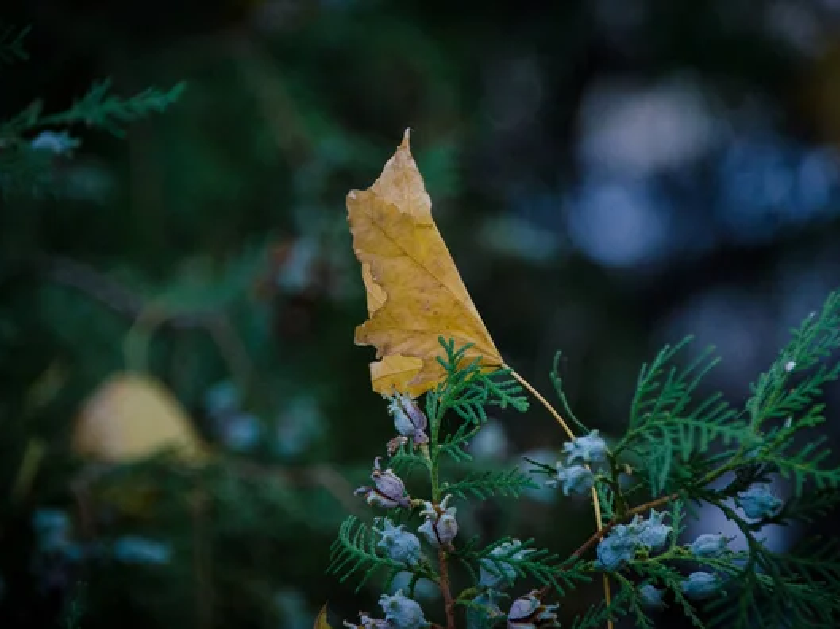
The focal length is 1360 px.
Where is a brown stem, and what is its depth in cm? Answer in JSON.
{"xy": [610, 528], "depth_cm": 40.3}
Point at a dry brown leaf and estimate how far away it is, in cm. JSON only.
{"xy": [410, 283], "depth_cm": 42.5}
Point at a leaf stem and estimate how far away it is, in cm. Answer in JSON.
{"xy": [542, 401], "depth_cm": 40.0}
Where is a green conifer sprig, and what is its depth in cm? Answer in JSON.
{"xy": [361, 553], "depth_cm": 40.5}
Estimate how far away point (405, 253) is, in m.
0.42
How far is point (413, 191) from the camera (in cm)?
42.5
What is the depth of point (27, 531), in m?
0.64
